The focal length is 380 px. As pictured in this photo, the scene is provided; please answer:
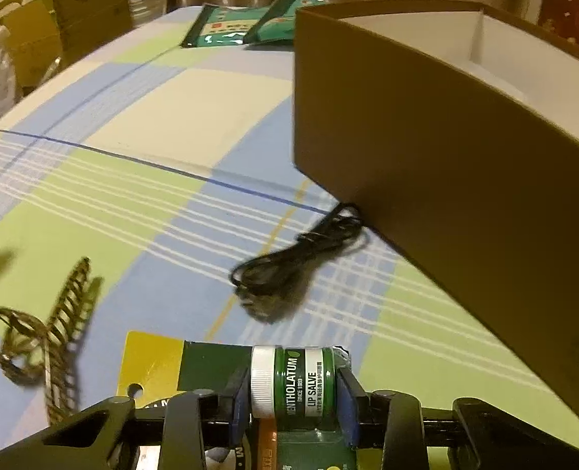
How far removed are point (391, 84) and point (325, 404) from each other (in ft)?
0.505

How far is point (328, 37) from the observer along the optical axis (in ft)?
0.634

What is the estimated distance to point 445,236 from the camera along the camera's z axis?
19.8 cm

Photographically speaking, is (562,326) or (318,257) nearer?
(562,326)

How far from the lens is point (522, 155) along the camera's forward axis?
5.46 inches

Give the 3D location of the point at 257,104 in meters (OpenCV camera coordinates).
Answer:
(-0.030, -0.125, 0.347)

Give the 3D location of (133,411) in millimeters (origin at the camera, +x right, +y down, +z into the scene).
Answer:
(-37, 40, 76)

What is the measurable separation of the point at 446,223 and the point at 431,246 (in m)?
0.020

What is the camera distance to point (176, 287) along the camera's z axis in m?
0.207

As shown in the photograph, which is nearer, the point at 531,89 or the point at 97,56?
the point at 531,89

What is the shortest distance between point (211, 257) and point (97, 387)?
100 mm

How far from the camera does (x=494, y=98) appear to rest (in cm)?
13.7

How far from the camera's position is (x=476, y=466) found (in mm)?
55

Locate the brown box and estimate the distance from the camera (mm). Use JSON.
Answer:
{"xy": [472, 177], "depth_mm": 169}

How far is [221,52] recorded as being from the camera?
444 millimetres

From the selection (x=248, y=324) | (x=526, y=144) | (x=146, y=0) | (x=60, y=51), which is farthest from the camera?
(x=146, y=0)

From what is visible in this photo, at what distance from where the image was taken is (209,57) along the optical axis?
43.6cm

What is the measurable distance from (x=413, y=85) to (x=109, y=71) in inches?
16.48
